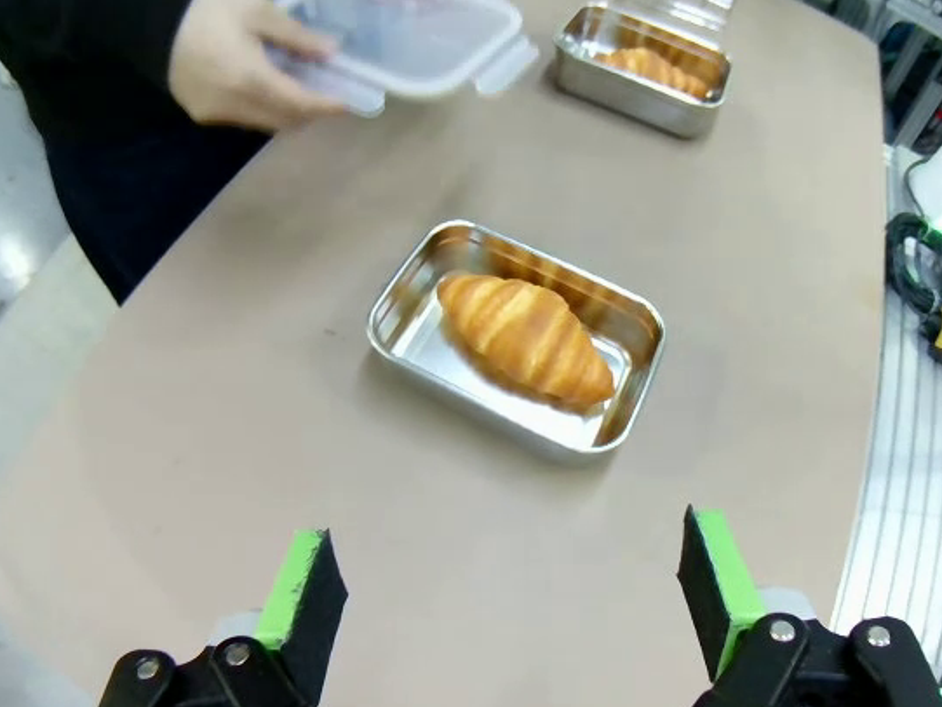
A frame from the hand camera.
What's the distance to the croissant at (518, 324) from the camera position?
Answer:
I'd estimate 43.6 centimeters.
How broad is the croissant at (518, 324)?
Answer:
I'd put it at 7.0 centimeters.
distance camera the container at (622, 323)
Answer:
Estimated at 47.1 centimeters.
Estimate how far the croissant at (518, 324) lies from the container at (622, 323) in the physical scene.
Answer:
About 8.7 centimeters, straight-line.
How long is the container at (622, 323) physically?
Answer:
Around 19.9 centimeters, longest side.
